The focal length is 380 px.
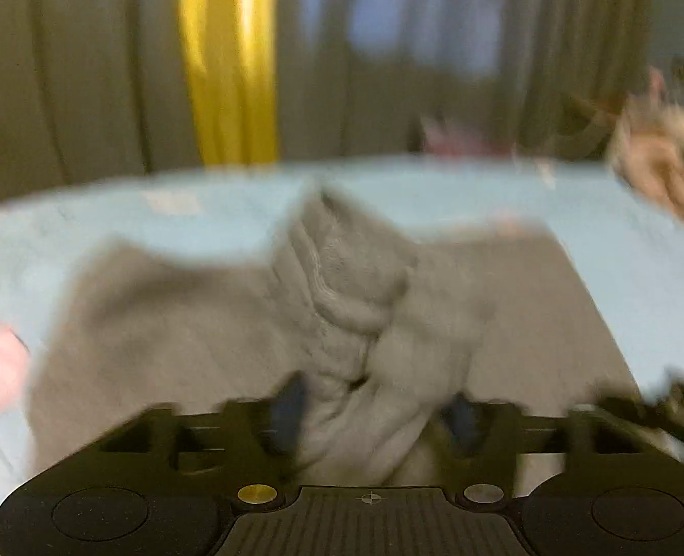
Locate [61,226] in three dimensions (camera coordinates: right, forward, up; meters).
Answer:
(-0.364, 0.398, 0.070)

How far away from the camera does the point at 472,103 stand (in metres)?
1.24

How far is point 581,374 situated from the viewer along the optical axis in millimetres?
275

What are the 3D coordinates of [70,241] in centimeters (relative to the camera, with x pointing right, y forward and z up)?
(-32.1, 37.0, 4.6)

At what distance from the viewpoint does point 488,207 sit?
0.49 meters

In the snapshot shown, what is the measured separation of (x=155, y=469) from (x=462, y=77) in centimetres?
140.7

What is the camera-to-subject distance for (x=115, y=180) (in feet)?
3.38

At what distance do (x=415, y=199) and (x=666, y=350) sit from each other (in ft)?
1.20

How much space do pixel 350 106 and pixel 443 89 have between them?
0.35 metres

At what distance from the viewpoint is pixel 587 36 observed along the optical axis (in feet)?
3.41

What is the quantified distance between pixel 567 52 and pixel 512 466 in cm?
158.4

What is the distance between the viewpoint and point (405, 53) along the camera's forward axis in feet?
3.54

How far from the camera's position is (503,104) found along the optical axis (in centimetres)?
123.3

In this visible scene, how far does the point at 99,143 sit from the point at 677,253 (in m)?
1.43

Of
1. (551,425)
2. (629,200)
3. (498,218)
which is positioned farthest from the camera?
(629,200)

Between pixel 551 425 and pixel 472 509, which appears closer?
pixel 472 509

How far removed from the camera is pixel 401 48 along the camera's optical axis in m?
1.06

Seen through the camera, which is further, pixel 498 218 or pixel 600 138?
pixel 600 138

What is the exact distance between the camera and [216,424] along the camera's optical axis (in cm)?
8.6

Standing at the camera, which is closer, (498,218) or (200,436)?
(200,436)

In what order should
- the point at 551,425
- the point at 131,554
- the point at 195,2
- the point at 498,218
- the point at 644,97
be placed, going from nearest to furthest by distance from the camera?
1. the point at 131,554
2. the point at 551,425
3. the point at 498,218
4. the point at 195,2
5. the point at 644,97

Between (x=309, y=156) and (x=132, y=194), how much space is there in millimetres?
773

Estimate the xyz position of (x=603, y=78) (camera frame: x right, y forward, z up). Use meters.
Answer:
(1.066, 1.171, 0.852)
